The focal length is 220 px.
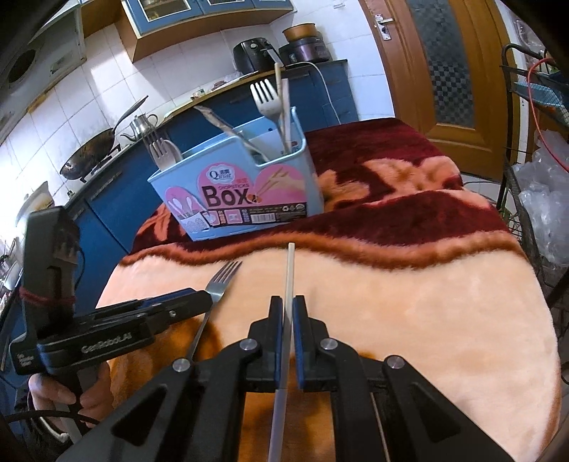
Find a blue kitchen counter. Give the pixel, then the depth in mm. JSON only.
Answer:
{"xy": [107, 199], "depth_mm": 556}

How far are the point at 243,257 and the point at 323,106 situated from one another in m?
1.213

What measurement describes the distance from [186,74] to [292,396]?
1511 mm

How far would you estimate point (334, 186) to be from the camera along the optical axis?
0.259 m

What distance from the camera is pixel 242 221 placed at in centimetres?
24.0

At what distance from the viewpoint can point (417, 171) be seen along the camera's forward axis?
0.723ft

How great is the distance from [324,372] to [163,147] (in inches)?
11.70

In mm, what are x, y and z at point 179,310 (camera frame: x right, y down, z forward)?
(-78, 47, 143)

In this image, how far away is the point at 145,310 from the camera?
0.387ft

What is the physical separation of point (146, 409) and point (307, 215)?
0.215m

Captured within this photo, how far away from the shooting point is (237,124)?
79.4cm

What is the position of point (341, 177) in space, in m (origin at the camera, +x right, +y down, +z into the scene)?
(0.071, -0.088, 0.263)

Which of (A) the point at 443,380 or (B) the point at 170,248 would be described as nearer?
(A) the point at 443,380

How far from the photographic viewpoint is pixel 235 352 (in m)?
0.071

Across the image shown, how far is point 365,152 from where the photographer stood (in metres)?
0.289

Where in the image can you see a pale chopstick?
(289, 270)

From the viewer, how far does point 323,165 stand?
29.9 centimetres

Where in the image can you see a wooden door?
[441, 71]

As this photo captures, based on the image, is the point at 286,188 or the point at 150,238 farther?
the point at 150,238

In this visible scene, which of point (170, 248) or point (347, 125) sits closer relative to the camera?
point (170, 248)
